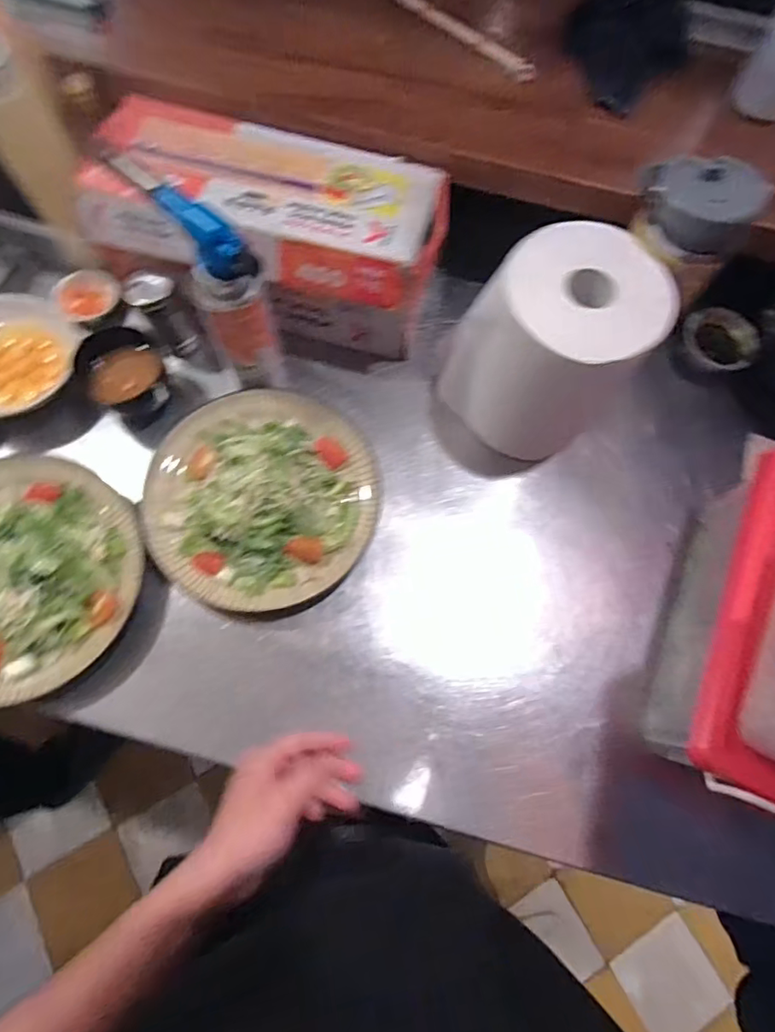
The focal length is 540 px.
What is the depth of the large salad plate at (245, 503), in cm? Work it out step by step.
Edge pixels: (140, 503), (379, 502)
Real size ≈ 25.2 cm
Apparent size = √((379 - 140)² + (503 - 502)²) = 239 px
Depth = focal length · real size / apparent size = 540 · 25.2 / 239 = 56.9 cm
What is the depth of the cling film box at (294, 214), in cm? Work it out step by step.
Edge pixels: (79, 173), (434, 271)
Real size ≈ 41.5 cm
Apparent size = √((434 - 79)² + (271 - 173)²) = 368 px
Depth = focal length · real size / apparent size = 540 · 41.5 / 368 = 60.9 cm
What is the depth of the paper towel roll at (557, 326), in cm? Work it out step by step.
Edge pixels: (635, 238), (467, 430)
Real size ≈ 26.2 cm
Apparent size = √((635 - 467)² + (430 - 238)²) = 255 px
Depth = focal length · real size / apparent size = 540 · 26.2 / 255 = 55.5 cm
